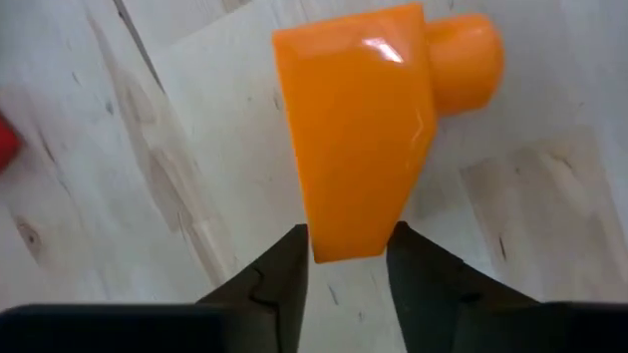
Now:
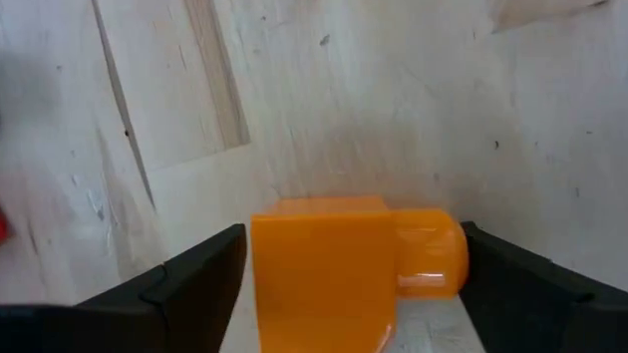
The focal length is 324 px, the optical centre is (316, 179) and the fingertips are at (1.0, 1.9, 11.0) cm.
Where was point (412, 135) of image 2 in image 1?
out of view
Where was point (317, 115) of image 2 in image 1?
out of view
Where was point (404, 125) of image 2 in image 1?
out of view
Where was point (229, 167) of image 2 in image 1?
[233, 29]
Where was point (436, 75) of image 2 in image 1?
out of view
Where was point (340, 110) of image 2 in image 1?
out of view
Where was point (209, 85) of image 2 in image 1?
out of view
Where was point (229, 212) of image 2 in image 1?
[241, 75]
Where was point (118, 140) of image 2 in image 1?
[112, 23]
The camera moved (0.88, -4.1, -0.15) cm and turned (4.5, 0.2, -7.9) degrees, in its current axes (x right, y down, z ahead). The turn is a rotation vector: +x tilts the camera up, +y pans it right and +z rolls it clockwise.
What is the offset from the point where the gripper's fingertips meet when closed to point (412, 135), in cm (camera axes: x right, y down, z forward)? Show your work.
Same point in image 1: out of view, so can't triangulate
Estimated depth ~ 10.5 cm
Right of the camera = (x - centre x) * depth / focal length = (412 - 316) * 10.5 / 324 = 3.1 cm
Down from the camera = (y - centre y) * depth / focal length = (135 - 179) * 10.5 / 324 = -1.4 cm
From the fingertips = (right, down, depth) - fingertips = (3.1, -1.4, 10.5) - (1.0, 1.9, 11.0) = (2.1, -3.3, -0.5) cm
Is that point where the fingertips would close? no
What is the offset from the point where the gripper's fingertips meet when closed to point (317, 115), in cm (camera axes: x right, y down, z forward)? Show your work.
Same point in image 1: out of view, so can't triangulate
Estimated depth ~ 10.9 cm
Right of the camera = (x - centre x) * depth / focal length = (317 - 316) * 10.9 / 324 = 0.0 cm
Down from the camera = (y - centre y) * depth / focal length = (115 - 179) * 10.9 / 324 = -2.2 cm
From the fingertips = (right, down, depth) - fingertips = (0.0, -2.2, 10.9) - (1.0, 1.9, 11.0) = (-1.0, -4.1, -0.1) cm
Is that point where the fingertips would close? no
